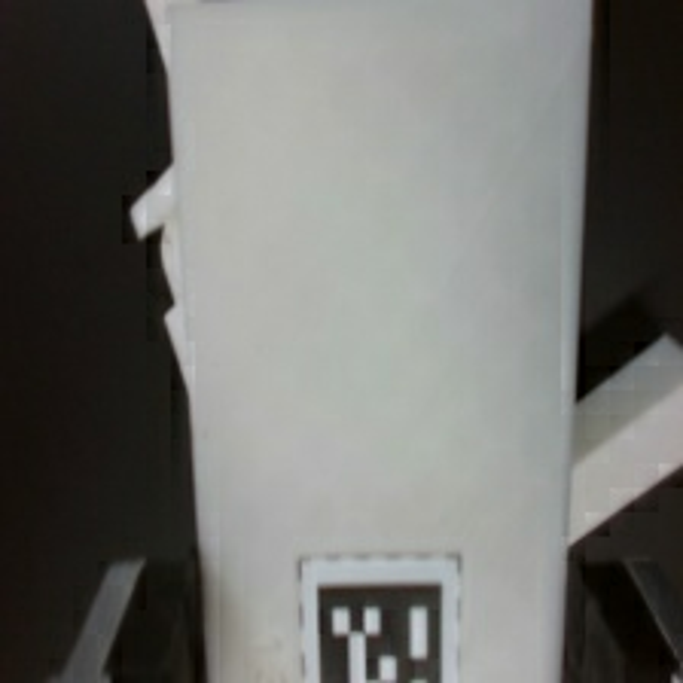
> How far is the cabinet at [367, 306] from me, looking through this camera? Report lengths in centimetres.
Approximately 7.0 centimetres
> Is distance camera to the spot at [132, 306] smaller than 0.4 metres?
Yep
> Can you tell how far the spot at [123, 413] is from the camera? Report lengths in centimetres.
Approximately 25.4 centimetres
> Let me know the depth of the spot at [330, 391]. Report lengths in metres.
Approximately 0.072 metres
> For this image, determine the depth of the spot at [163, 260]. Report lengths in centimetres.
Approximately 24.0 centimetres
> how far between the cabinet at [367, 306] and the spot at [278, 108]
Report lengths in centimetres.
Approximately 2.0 centimetres
